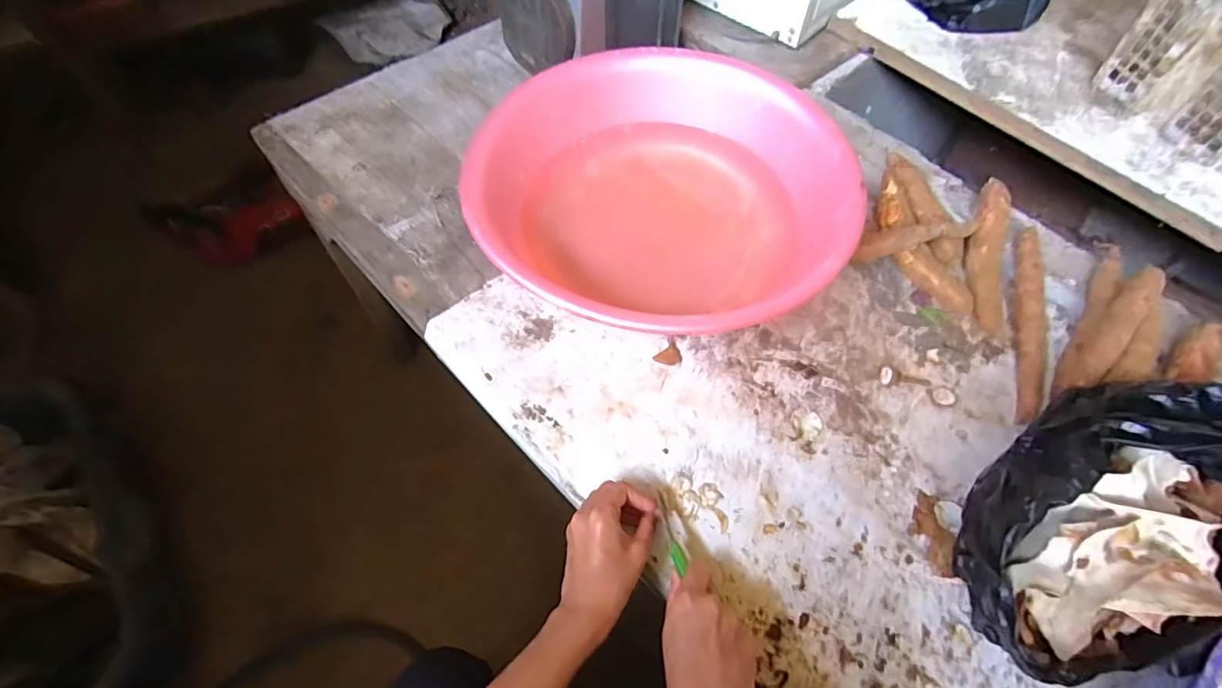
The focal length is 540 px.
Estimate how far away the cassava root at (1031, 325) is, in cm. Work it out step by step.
Edge pixels: (1026, 226), (1033, 419)
Actual size ≈ 21.1 cm
Apparent size = √((1033 - 1026)² + (419 - 226)²) = 193 px
Depth = focal length · actual size / apparent size = 540 · 21.1 / 193 = 59.0 cm
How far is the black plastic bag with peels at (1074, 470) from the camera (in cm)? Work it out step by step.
Edge pixels: (1085, 386), (1083, 684)
Actual size ≈ 24.2 cm
Apparent size = √((1085 - 1083)² + (684 - 386)²) = 298 px
Depth = focal length · actual size / apparent size = 540 · 24.2 / 298 = 43.9 cm
